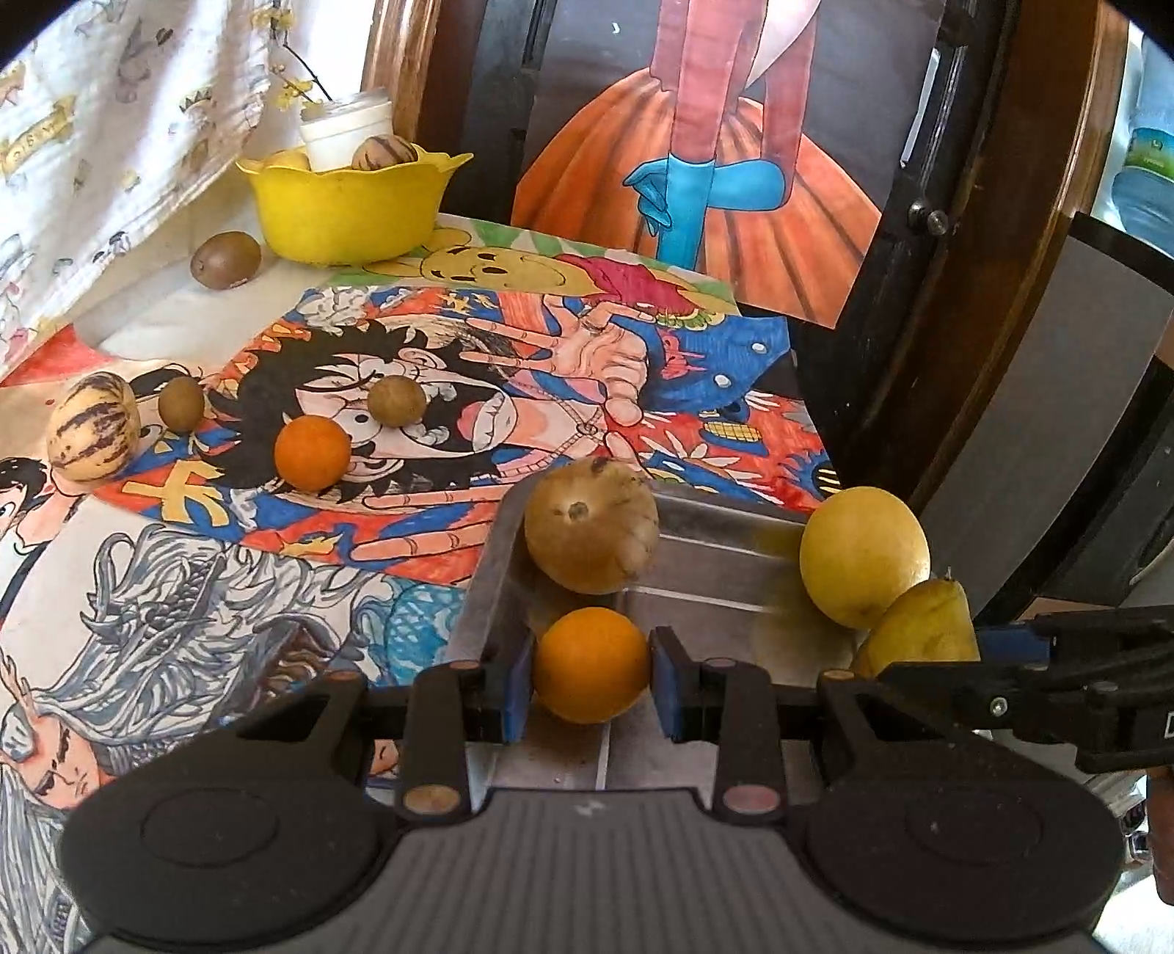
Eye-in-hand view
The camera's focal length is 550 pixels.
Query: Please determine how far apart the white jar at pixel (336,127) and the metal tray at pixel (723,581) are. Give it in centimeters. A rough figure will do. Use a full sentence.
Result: The Euclidean distance from the white jar at pixel (336,127) to the metal tray at pixel (723,581) measures 44cm.
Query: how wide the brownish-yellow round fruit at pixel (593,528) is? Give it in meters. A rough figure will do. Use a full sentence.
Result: Width-wise, the brownish-yellow round fruit at pixel (593,528) comes in at 0.05m.
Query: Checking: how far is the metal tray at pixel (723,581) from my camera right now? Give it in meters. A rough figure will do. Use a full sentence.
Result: The estimated depth of the metal tray at pixel (723,581) from the camera is 0.22m.
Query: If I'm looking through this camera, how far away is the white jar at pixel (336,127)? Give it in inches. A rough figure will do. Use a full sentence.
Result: The range from the camera to the white jar at pixel (336,127) is 13in.
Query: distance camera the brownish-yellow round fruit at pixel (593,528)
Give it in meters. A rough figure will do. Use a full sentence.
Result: From the lens, the brownish-yellow round fruit at pixel (593,528) is about 0.18m away.
